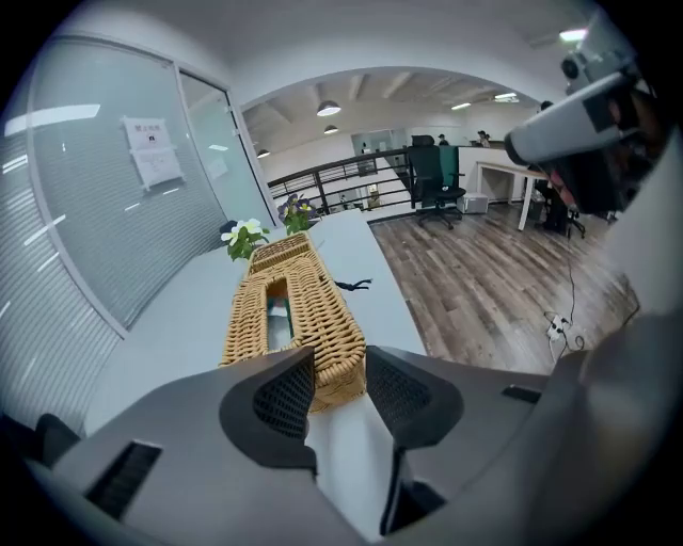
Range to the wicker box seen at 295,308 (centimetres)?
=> Approx. 14.7 cm.
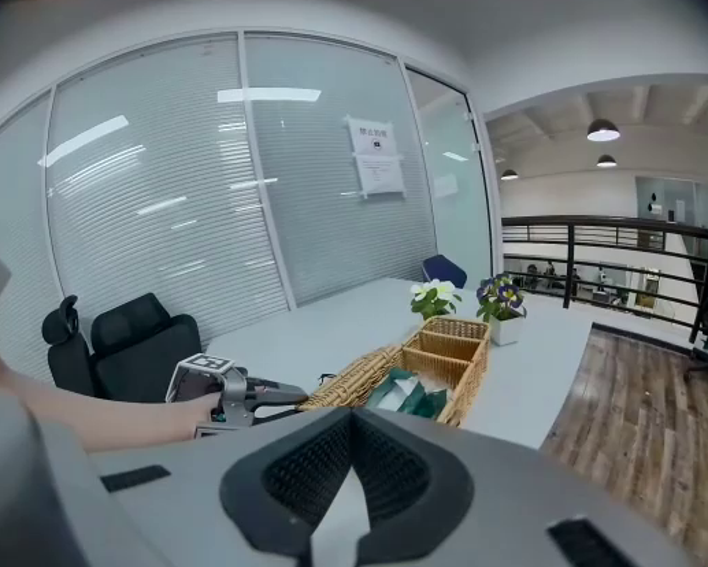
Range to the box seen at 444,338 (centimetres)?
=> Approx. 34.8 cm.
